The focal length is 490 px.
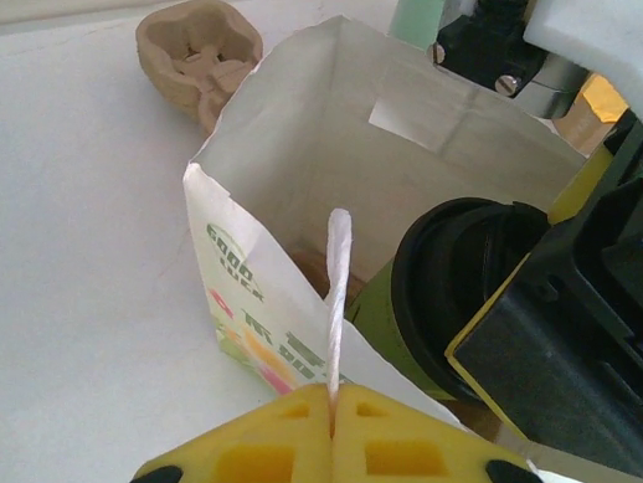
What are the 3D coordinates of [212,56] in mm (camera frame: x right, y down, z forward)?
(-112, -192, 501)

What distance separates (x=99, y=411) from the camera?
371 millimetres

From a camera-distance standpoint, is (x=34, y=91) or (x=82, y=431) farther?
(x=34, y=91)

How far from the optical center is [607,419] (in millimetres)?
117

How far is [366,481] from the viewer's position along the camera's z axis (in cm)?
6.1

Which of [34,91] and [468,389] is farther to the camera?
[34,91]

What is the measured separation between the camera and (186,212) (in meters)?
0.458

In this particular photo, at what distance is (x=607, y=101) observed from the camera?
0.540 metres

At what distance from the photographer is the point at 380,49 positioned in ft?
0.724

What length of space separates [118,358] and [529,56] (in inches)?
14.75

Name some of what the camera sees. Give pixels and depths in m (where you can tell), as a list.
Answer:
- brown pulp carrier (199,54): 0.499 m
- white handle (337,287)
- takeout coffee (456,287): 0.179 m
- white table (40,306): 0.400 m
- paper bag (248,293): 0.206 m

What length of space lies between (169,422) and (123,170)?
9.40 inches

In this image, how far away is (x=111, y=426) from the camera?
0.368 m

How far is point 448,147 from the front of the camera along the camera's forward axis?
0.809ft

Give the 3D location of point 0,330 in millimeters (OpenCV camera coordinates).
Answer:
(-254, 71, 387)

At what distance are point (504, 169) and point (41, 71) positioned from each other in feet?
1.620

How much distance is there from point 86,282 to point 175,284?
74 millimetres

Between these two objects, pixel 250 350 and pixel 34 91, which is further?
pixel 34 91
